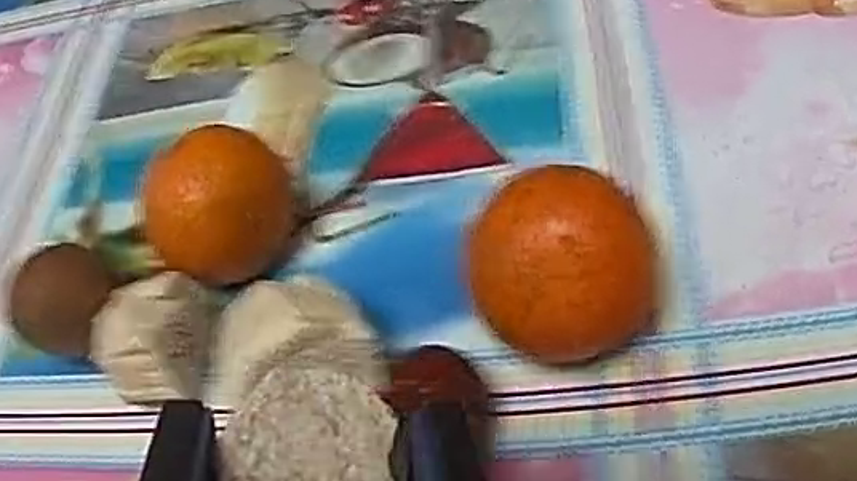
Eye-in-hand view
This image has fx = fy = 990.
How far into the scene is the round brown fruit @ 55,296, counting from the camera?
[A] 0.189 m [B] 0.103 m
[A]
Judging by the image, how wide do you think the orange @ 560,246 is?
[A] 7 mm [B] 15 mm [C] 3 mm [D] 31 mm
[D]
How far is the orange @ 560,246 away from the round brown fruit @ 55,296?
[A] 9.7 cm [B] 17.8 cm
[A]
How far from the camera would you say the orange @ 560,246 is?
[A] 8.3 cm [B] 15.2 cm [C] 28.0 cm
[B]
